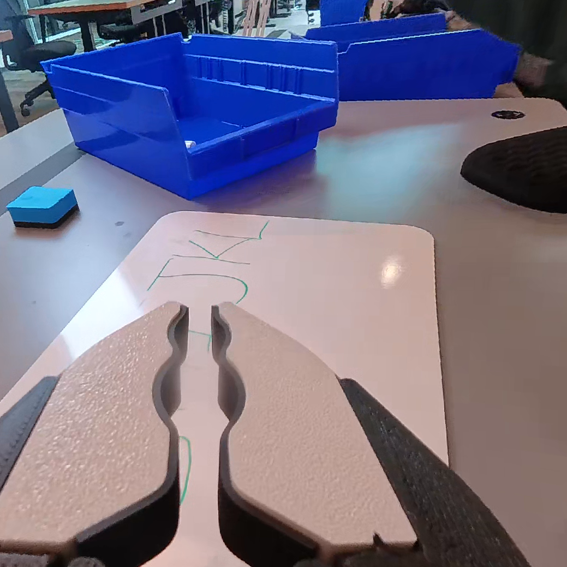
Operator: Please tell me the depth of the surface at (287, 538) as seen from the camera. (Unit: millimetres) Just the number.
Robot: 62
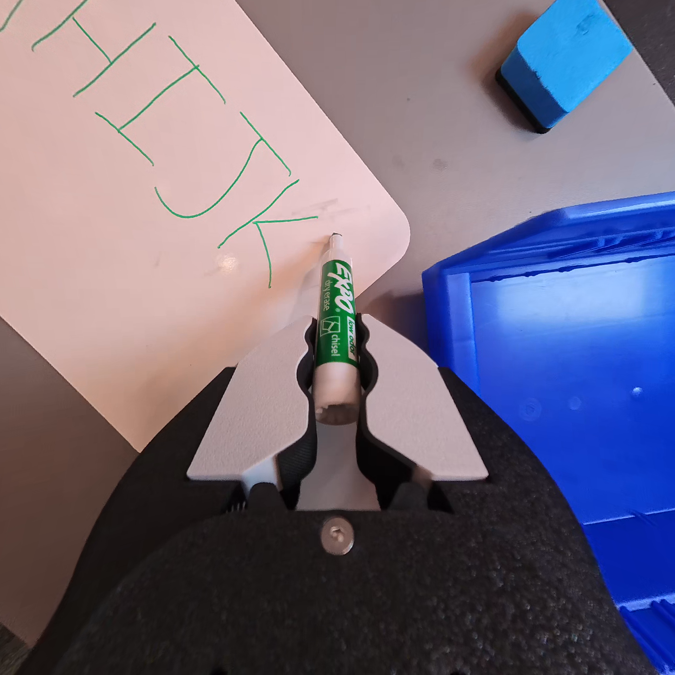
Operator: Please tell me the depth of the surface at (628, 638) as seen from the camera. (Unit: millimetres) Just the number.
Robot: 42
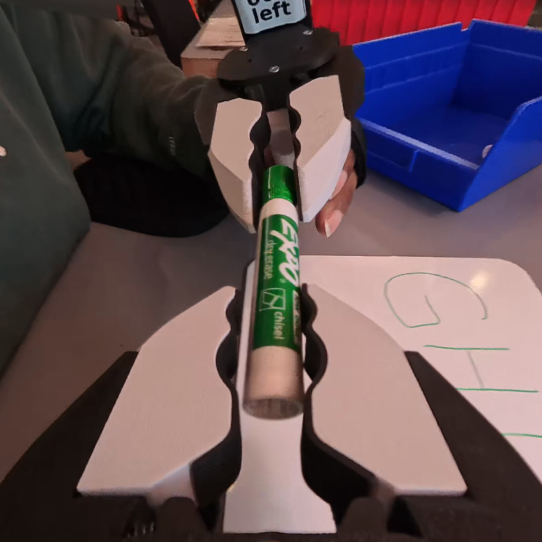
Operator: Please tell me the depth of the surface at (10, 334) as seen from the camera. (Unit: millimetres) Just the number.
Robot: 239
